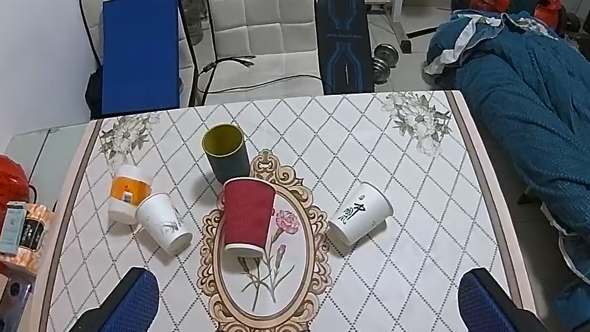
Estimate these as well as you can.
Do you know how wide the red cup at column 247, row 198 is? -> 76 millimetres
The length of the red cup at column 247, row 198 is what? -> 127 millimetres
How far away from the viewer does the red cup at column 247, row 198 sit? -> 566 millimetres
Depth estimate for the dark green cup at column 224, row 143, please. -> 625 millimetres
